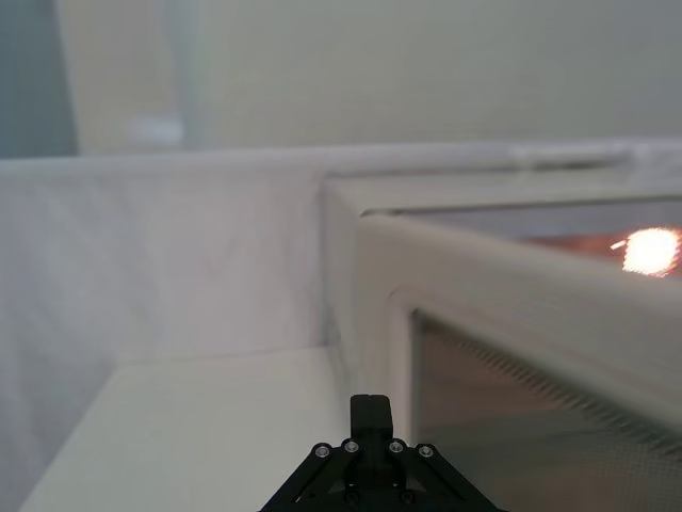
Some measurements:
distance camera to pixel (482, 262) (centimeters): 22
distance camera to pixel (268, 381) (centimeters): 57
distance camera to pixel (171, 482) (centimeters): 40
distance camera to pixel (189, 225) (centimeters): 56
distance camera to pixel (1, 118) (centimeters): 61
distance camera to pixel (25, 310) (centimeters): 55
